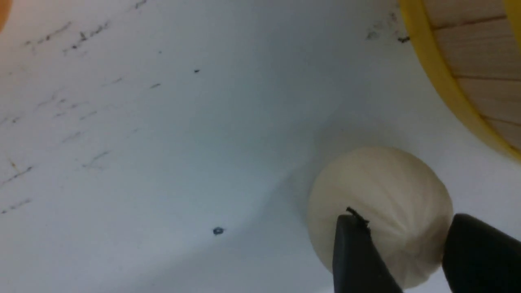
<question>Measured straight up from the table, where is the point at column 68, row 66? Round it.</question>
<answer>approx. 0 centimetres</answer>
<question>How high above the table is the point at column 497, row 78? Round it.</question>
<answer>approx. 3 centimetres</answer>
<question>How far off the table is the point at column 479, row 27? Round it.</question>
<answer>approx. 4 centimetres</answer>
